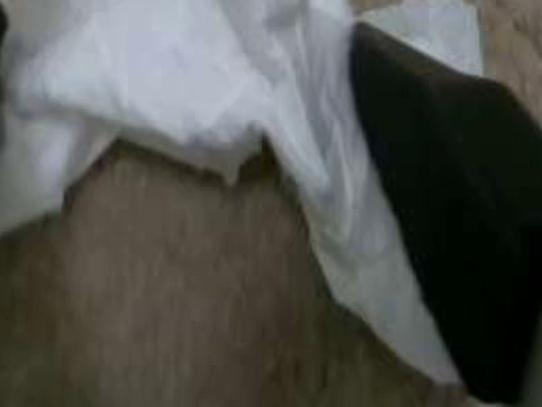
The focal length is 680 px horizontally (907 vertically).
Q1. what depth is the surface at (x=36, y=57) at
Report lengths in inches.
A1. 5.1 inches

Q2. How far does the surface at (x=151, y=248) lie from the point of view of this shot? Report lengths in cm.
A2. 14.3 centimetres

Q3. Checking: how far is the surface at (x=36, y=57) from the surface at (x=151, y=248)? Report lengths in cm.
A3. 3.8 centimetres

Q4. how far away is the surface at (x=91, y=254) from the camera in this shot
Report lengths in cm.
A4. 14.0 centimetres

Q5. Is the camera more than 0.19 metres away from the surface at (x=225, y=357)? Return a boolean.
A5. false

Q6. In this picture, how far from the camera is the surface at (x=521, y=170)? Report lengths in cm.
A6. 10.3 centimetres

